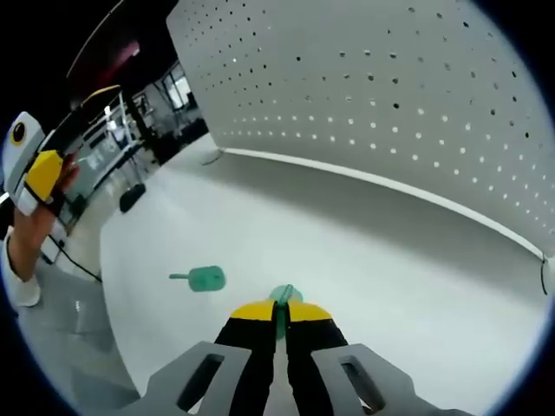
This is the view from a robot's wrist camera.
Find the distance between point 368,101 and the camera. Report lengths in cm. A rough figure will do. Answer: Its depth is about 14 centimetres.
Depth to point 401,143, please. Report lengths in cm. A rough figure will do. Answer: I'd estimate 15 centimetres.
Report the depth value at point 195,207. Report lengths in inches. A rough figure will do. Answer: Its depth is about 11 inches.
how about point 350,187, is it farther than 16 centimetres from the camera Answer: Yes.
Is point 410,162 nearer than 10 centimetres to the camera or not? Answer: No.
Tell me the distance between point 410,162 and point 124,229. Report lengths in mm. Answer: Roughly 515 millimetres.
